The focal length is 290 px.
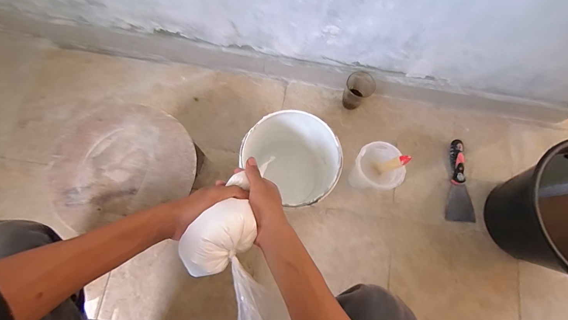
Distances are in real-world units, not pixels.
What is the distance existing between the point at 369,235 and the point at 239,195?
1.223ft

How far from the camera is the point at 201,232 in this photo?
1.217ft

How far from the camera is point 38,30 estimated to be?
69.9cm

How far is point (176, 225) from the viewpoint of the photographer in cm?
40.0

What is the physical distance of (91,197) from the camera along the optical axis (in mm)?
502

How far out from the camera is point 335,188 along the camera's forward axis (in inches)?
26.99

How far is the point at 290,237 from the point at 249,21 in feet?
1.463

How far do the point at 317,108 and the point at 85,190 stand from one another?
0.506m

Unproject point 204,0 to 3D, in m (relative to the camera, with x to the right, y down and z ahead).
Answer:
(-0.152, -0.304, 0.561)

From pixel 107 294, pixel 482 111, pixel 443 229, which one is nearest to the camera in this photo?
pixel 107 294

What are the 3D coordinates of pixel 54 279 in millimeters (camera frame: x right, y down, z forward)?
(-234, 122, 304)

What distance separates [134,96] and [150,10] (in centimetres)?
21.3

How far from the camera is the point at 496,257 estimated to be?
666 mm

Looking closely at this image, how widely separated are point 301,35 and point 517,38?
1.306ft

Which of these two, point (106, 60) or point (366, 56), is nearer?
point (366, 56)

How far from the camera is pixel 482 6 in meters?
0.476

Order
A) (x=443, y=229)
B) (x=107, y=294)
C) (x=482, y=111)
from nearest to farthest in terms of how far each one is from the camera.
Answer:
1. (x=107, y=294)
2. (x=443, y=229)
3. (x=482, y=111)

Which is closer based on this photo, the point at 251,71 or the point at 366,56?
the point at 366,56

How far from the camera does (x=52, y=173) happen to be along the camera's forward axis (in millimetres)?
508

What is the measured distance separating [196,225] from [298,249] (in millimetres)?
136

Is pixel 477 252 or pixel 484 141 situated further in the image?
pixel 484 141

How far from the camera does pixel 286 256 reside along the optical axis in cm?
38.1

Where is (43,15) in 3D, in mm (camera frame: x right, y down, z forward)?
(-532, -319, 655)
